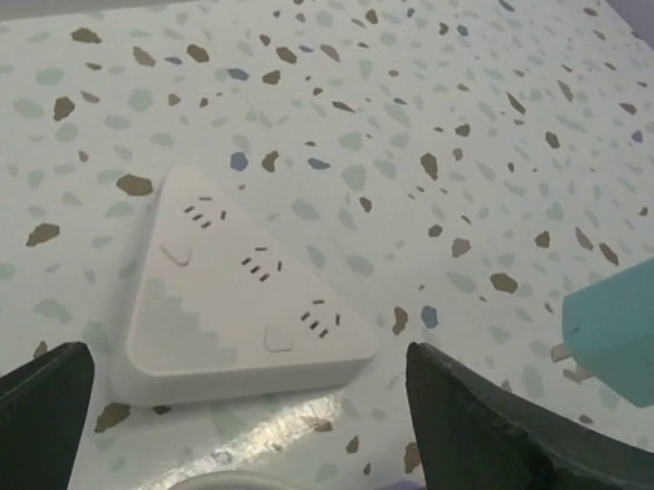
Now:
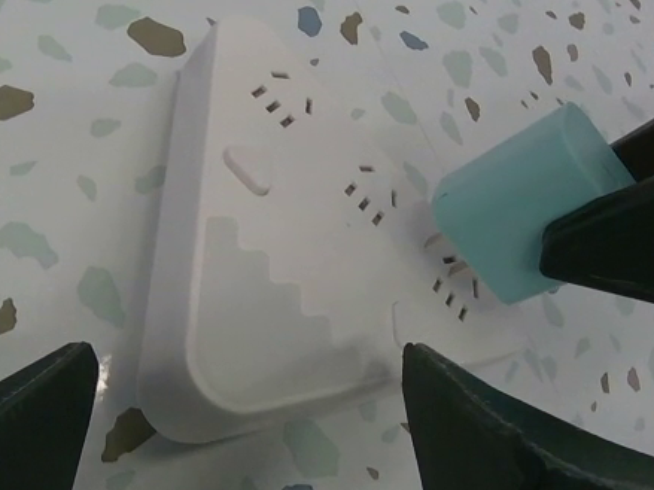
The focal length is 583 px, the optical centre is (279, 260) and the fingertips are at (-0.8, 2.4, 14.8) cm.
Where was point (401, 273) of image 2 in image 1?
[277, 309]
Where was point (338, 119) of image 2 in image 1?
[244, 221]
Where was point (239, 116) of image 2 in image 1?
[173, 224]
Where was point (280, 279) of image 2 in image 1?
[188, 310]
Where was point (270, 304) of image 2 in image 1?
[180, 323]
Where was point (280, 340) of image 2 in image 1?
[184, 342]
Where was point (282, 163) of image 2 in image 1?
[198, 248]
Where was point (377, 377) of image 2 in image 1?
[250, 366]
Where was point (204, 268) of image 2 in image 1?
[141, 305]
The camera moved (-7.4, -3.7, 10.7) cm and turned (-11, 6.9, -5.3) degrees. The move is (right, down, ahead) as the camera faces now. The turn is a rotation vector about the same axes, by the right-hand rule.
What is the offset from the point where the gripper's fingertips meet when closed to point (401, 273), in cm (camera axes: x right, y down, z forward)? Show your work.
Same point in image 1: (277, 309)
Lens distortion: small
With the camera's turn undone = (277, 309) rotated by (11, -6.9, 5.3) degrees = (207, 193)
Disparity in x = 207 - 401 = -194 px
Pixels from centre = 207 - 279 = -72 px
Depth = (focal length * move right - pixels from centre * move ahead) / disparity = (583 * (-7.4) - (-72) * 10.7) / (-194) = (-4314.2 - (-770.4)) / (-194) = -3543.8 / (-194) = 18.3 cm
Right of the camera = (x - centre x) * depth / focal length = (401 - 279) * 18.3 / 583 = 3.8 cm
Down from the camera = (y - centre y) * depth / focal length = (273 - 260) * 18.3 / 583 = 0.4 cm
From the fingertips = (right, down, depth) - fingertips = (3.8, 0.4, 18.3) - (-0.8, 2.4, 14.8) = (4.6, -2.0, 3.5) cm
Would closing now pinch that exact spot? no
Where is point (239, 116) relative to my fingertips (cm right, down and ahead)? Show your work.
Same point in image 1: (173, 224)
Lens distortion: small
With the camera's turn undone = (173, 224) rotated by (11, -6.9, 5.3) degrees = (103, 92)
Disparity in x = 103 - 239 = -136 px
Pixels from centre = 103 - 279 = -176 px
Depth = (focal length * move right - pixels from centre * move ahead) / disparity = (583 * (-7.4) - (-176) * 10.7) / (-136) = (-4314.2 - (-1883.2)) / (-136) = -2431 / (-136) = 17.9 cm
Right of the camera = (x - centre x) * depth / focal length = (239 - 279) * 17.9 / 583 = -1.2 cm
Down from the camera = (y - centre y) * depth / focal length = (116 - 260) * 17.9 / 583 = -4.4 cm
From the fingertips = (right, down, depth) - fingertips = (-1.2, -4.4, 17.9) - (-0.8, 2.4, 14.8) = (-0.4, -6.8, 3.1) cm
Would closing now pinch that exact spot? no
